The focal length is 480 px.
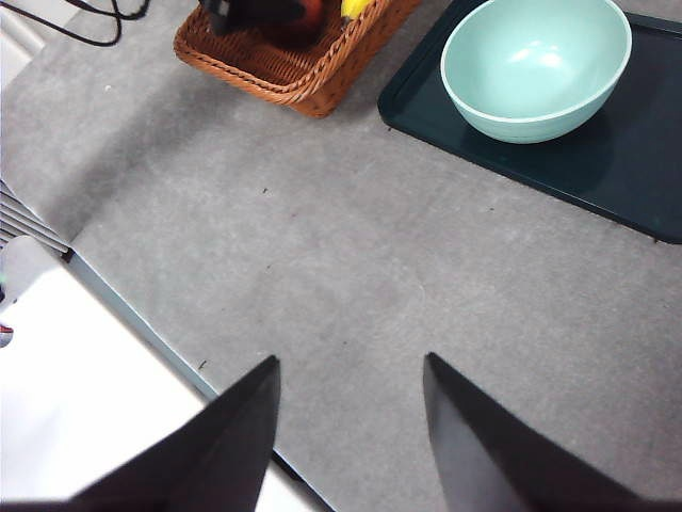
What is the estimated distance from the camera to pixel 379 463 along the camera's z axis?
0.302 m

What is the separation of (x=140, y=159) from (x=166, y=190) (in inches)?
2.50

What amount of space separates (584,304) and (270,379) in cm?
25.3

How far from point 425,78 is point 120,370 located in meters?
0.357

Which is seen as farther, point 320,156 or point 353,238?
point 320,156

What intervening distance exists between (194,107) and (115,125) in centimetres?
10.5

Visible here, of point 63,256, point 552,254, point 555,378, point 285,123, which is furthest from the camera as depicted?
point 63,256

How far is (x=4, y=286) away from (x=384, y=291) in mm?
402

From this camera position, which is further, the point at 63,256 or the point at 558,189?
the point at 63,256

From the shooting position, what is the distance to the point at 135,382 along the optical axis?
1.273 ft

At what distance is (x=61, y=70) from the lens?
2.079 ft

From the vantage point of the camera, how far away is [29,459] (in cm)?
39.0

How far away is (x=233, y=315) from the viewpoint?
0.384 metres

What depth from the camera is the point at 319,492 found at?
308 mm

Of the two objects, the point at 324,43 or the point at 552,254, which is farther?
the point at 324,43

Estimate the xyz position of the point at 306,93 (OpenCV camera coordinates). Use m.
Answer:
(-0.034, -0.126, 0.377)

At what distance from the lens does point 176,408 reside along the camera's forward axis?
36.6 cm

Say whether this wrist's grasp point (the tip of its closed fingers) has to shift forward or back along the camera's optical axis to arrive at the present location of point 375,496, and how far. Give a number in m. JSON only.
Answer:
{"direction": "forward", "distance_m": 0.172}

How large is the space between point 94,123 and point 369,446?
483 mm

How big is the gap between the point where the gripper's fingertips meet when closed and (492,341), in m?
0.209

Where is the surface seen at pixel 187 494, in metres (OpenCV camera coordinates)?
(-0.023, 0.035, 0.070)

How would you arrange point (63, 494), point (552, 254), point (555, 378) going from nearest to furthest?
1. point (555, 378)
2. point (552, 254)
3. point (63, 494)

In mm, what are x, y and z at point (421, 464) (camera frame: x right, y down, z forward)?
(44, 128, 294)

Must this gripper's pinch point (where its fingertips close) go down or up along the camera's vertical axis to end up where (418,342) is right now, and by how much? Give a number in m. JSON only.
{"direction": "down", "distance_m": 0.030}

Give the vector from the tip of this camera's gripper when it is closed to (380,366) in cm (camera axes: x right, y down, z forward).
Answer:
(2.0, 4.6, 20.3)

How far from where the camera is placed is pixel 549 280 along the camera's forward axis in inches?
12.38

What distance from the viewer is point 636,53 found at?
14.24 inches
